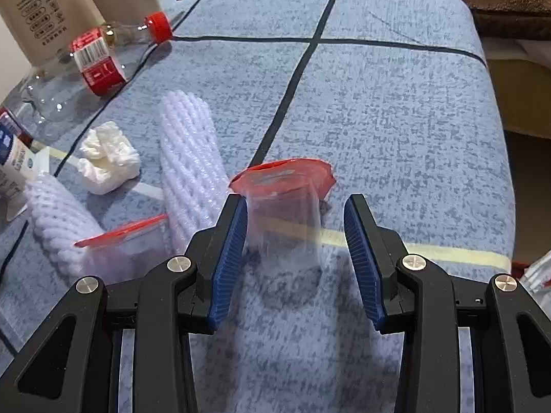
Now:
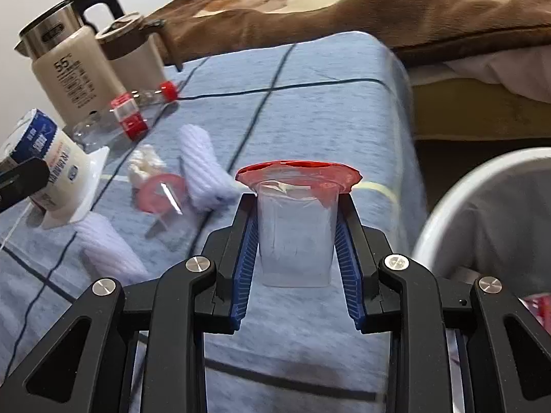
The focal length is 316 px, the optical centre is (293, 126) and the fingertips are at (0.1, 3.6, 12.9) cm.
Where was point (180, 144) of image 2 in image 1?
[162, 126]
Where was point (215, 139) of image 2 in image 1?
[222, 117]
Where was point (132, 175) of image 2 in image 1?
[82, 171]
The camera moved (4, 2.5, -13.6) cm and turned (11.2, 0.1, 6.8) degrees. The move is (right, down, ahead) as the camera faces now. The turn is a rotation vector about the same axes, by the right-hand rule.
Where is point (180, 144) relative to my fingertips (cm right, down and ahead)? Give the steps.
Same point in image 1: (162, 126)
Lens distortion: small
Corrected for the turn = (162, 126) rotated by (-11.2, -0.1, -6.8) degrees = (163, 205)
Parallax in y = 205 - 144 = 61 px
Pixels from centre = 205 - 126 = 79 px
Depth = (focal length * move down - pixels from centre * move ahead) / parallax = (316 * 2.5 - 79 * (-13.6)) / 61 = (790 - (-1074.4)) / 61 = 1864.4 / 61 = 30.6 cm
Right of the camera ~ -11.4 cm
Down from the camera ~ 1.9 cm
Offset = (right, down, depth) - fingertips = (-11.4, 1.9, 30.6) - (0.1, 3.6, 12.9) = (-11.5, -1.7, 17.7) cm
Would closing now pinch that exact spot? no
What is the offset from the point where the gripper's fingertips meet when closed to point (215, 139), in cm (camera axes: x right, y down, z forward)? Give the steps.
Same point in image 1: (222, 117)
Lens distortion: small
Corrected for the turn = (222, 117) rotated by (-11.2, -0.1, -6.8) degrees = (223, 188)
Parallax in y = 188 - 139 = 49 px
Pixels from centre = 188 - 126 = 62 px
Depth = (focal length * move down - pixels from centre * move ahead) / parallax = (316 * 2.5 - 62 * (-13.6)) / 49 = (790 - (-843.2)) / 49 = 1633.2 / 49 = 33.3 cm
Right of the camera ~ -8.4 cm
Down from the camera ~ 1.4 cm
Offset = (right, down, depth) - fingertips = (-8.4, 1.4, 33.3) - (0.1, 3.6, 12.9) = (-8.5, -2.2, 20.4) cm
Would closing now pinch that exact spot? no
